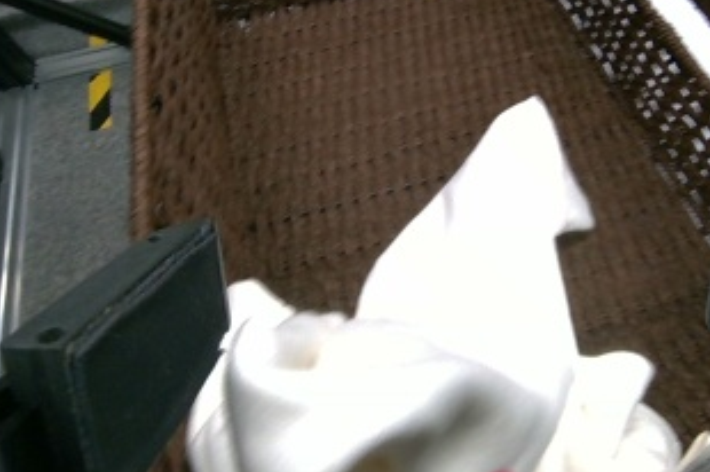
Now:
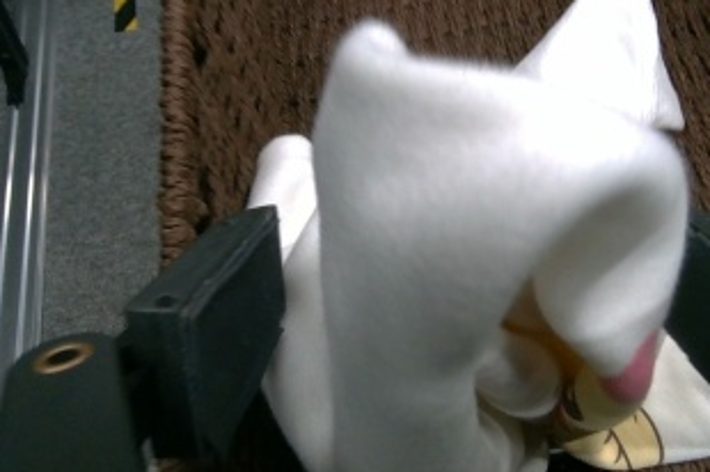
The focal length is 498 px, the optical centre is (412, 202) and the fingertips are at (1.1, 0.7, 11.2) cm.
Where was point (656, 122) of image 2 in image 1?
[565, 227]
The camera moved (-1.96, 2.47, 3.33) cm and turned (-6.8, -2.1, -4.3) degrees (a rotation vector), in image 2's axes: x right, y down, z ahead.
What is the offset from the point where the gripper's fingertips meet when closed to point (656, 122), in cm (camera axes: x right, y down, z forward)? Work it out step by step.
In image 1: (565, 227)
Lens distortion: small
Corrected for the turn = (565, 227) rotated by (6.8, 2.1, 4.3) degrees = (585, 180)
Shift in x = 585 − 656 = -71 px
Pixels from centre = 585 − 412 = 173 px
Depth = (focal length × move right − pixels from centre × move ahead) ÷ shift = (498 × (-1.96) − 173 × 3.33) ÷ (-71) = (-976.08 − 576.09) ÷ (-71) = -1552.17 ÷ (-71) = 21.9 cm
Right of the camera = (x − centre x) × depth ÷ focal length = (656 − 412) × 21.9 ÷ 498 = 10.7 cm
Down from the camera = (y − centre y) × depth ÷ focal length = (122 − 202) × 21.9 ÷ 498 = -3.5 cm
From the fingertips = (right, down, depth) − fingertips = (10.7, -3.5, 21.9) − (1.1, 0.7, 11.2) = (9.6, -4.2, 10.7) cm
Would closing now pinch that exact spot? no
